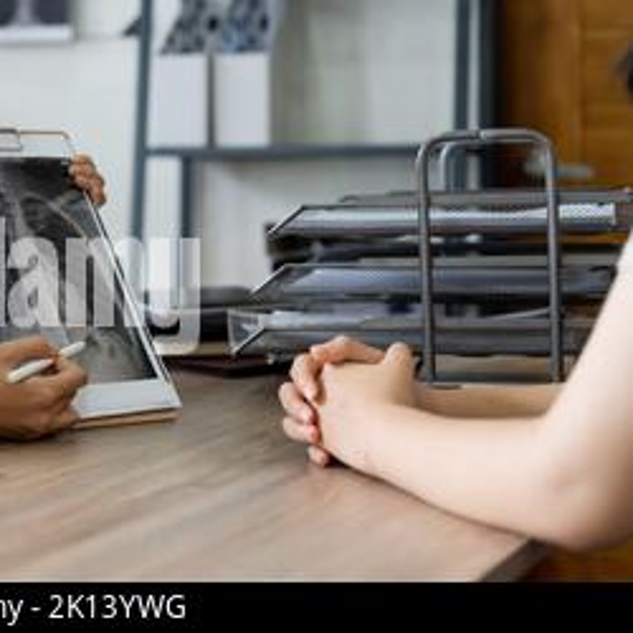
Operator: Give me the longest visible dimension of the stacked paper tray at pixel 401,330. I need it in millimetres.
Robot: That's around 327 millimetres.
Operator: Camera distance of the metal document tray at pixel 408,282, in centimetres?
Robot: Depth: 201.9 centimetres.
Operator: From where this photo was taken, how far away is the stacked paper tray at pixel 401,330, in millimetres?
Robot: About 2027 millimetres from the camera.
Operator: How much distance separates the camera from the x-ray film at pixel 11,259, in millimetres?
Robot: The x-ray film at pixel 11,259 sits about 1966 millimetres away.
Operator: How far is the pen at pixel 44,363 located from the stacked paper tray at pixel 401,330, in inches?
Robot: My estimate is 14.1 inches.
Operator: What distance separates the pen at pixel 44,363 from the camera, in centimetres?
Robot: The depth is 187.5 centimetres.
